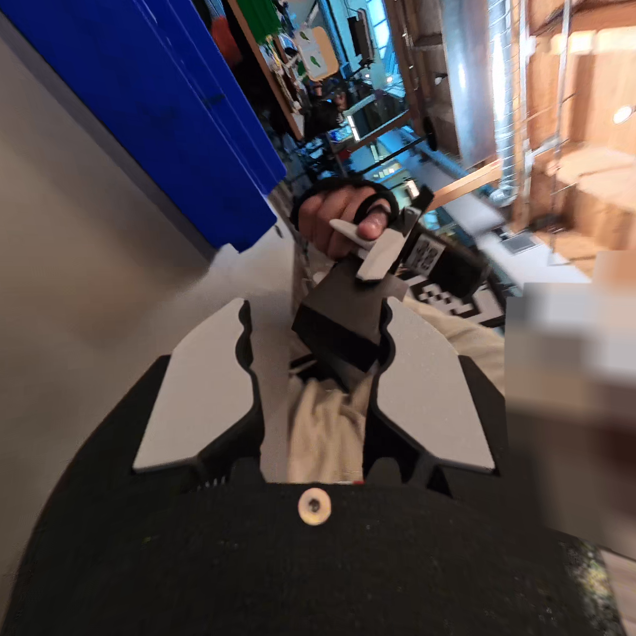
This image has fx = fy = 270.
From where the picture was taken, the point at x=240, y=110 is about 42.6 cm away.
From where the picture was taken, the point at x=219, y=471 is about 6.6 cm away.
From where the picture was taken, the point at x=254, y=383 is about 7.9 cm away.
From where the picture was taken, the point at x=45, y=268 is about 17.8 cm away.
